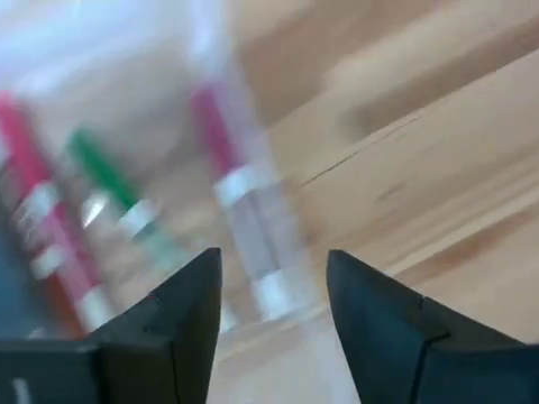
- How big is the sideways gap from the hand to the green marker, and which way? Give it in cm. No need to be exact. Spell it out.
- Seven centimetres left
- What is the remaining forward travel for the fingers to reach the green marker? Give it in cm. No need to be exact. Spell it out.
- Nine centimetres
